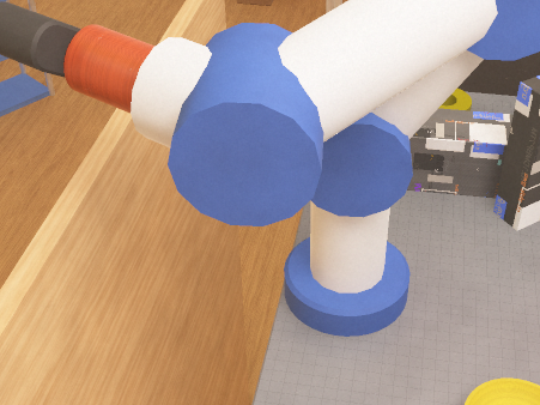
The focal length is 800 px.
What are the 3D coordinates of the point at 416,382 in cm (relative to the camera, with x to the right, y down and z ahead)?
(12.9, 15.9, 69.4)

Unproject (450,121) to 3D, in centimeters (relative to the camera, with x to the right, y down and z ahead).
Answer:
(20.2, -9.0, 88.8)

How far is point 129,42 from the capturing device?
54.2cm

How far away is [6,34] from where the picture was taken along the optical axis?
20.95 inches

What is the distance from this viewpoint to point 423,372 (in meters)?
0.70

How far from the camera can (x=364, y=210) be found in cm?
65.3

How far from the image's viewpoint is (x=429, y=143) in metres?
0.87

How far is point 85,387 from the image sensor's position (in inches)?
28.48

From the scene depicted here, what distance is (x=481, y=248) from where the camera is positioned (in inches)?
32.69

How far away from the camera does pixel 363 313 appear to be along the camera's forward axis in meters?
0.72

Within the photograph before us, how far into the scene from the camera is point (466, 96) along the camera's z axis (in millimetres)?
1034
